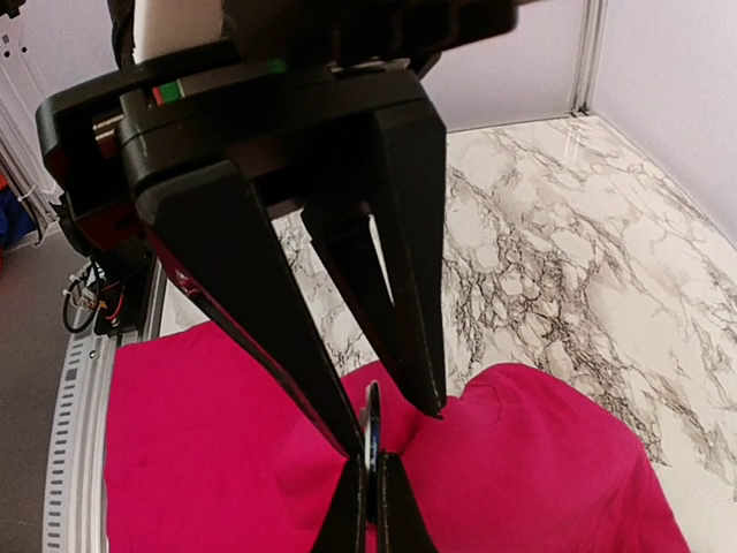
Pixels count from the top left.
Query: What planar move lines the claw up with the red cloth located at <219, 467>, no forward motion? In mm, please. Positive means right and down.
Result: -114, +176
Query: The red cloth located at <219, 467>: how far in front of the fingers, along the direction the hand points? In mm, please.
Result: 124
